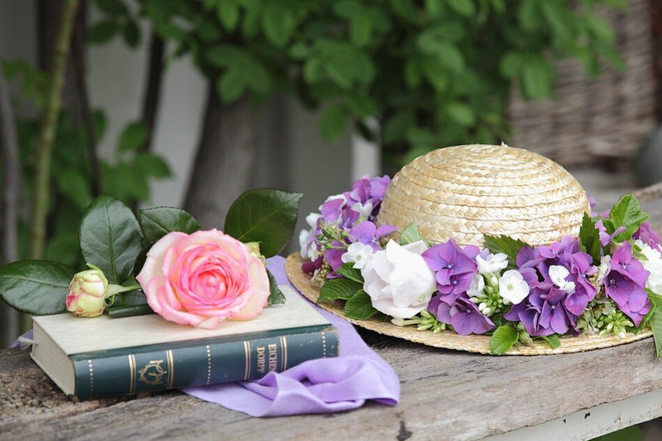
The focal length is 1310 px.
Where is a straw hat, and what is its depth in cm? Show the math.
Pixel: (472, 214)
Edges: (288, 258), (589, 212)
Size in pixels = √((589 − 288)² + (258 − 212)²) = 304 px
Real size ≈ 25.8 cm
Distance = focal length × real size ÷ size in pixels = 1310 × 25.8 ÷ 304 = 111.2 cm
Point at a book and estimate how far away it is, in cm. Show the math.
Pixel: (176, 350)
Edges: (33, 359), (337, 336)
Size in pixels = √((337 − 33)² + (359 − 336)²) = 305 px
Real size ≈ 23.0 cm
Distance = focal length × real size ÷ size in pixels = 1310 × 23.0 ÷ 305 = 98.8 cm
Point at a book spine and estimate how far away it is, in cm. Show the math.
Pixel: (197, 365)
Edges: (75, 381), (337, 344)
Size in pixels = √((337 − 75)² + (381 − 344)²) = 265 px
Real size ≈ 19.9 cm
Distance = focal length × real size ÷ size in pixels = 1310 × 19.9 ÷ 265 = 98.4 cm
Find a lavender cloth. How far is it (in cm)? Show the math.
Pixel: (309, 379)
Edges: (14, 345), (395, 373)
Size in pixels = √((395 − 14)² + (373 − 345)²) = 382 px
Real size ≈ 28.7 cm
Distance = focal length × real size ÷ size in pixels = 1310 × 28.7 ÷ 382 = 98.4 cm
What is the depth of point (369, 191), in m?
1.213
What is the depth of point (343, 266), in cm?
111.2
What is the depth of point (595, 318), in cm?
108.7
